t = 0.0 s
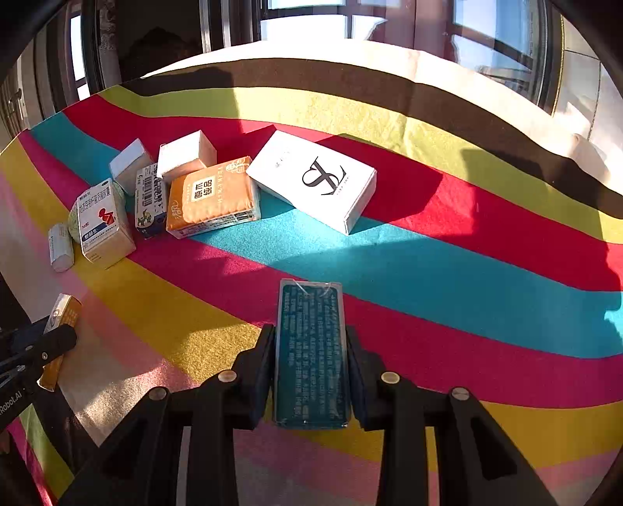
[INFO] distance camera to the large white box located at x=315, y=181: 15 centimetres
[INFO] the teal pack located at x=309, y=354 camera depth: 9 centimetres
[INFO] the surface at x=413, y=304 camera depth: 13 centimetres
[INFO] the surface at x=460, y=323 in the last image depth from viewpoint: 12 centimetres
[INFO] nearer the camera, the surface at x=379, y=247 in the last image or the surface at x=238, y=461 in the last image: The surface at x=238, y=461 in the last image
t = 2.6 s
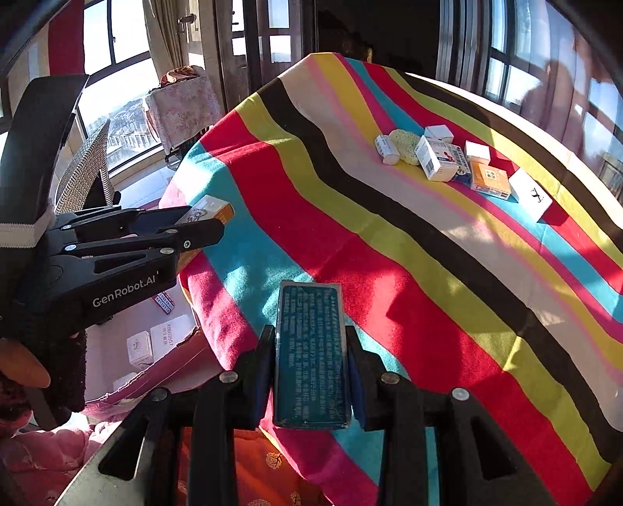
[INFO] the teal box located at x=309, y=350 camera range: 10 centimetres
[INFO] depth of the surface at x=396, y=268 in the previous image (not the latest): 15 centimetres
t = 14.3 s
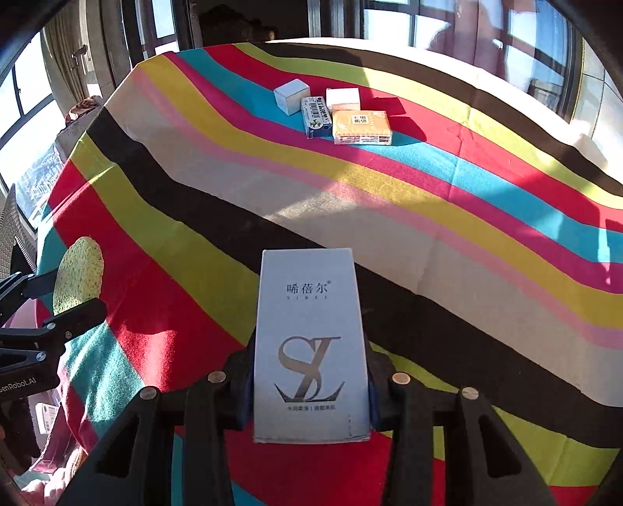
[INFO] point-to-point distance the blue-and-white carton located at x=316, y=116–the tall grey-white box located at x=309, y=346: 29 centimetres
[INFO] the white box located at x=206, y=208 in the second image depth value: 17 centimetres
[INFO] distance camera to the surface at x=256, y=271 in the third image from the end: 15 centimetres
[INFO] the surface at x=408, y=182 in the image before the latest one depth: 30 centimetres
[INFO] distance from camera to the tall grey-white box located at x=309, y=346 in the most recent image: 9 centimetres
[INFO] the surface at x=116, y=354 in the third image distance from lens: 12 centimetres
